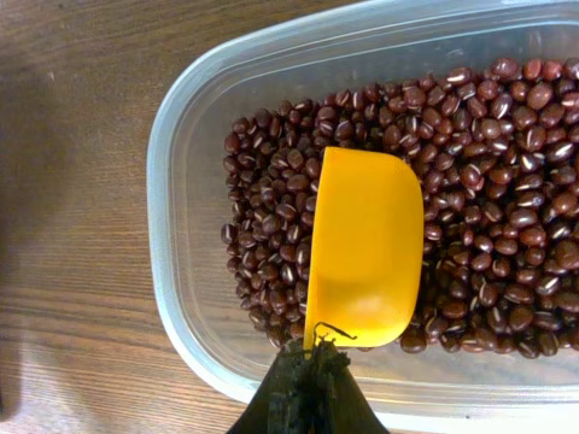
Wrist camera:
### Let me know the depth of the spot at pixel (210, 200). [centimeters] Roughly is fine.
about 21 cm

### Is the camera closer to the spot at pixel (372, 375) than to the spot at pixel (177, 312)? Yes or no?
no

### How far away does the spot at pixel (107, 391) sit from the point where this was shot in centimeters? Roughly is fine.
about 24 cm

### Can you see whether the spot at pixel (30, 144) or the spot at pixel (310, 148) is farther from the camera?
the spot at pixel (30, 144)

